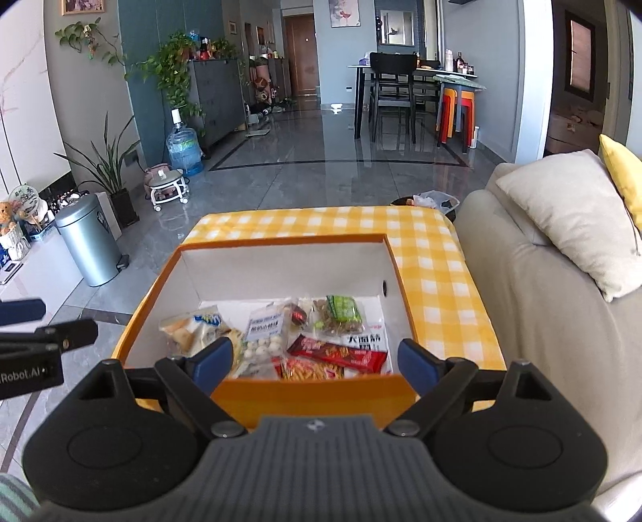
What is the distance between the beige sofa at column 542, row 305 and the silver bin at column 90, row 244, measured point to point?
Answer: approx 62.8 inches
Work out how far the open orange box at column 313, row 396 is from the camera's viewpoint.
Answer: The open orange box at column 313, row 396 sits about 9.3 inches away.
Is the silver bin at column 90, row 244 in excess of 90 inches from the lens?
Answer: no
Quick one: the green nut packet at column 341, row 311 nearer the lens than the red bar at column 341, row 355?
Answer: no
Estimate how far from the lens the beige sofa at column 542, row 305 is.
Answer: Close to 17.6 inches.
Which is closer: the yellow checked cloth at column 437, row 256, the bread bag at column 193, row 327?
Answer: The bread bag.
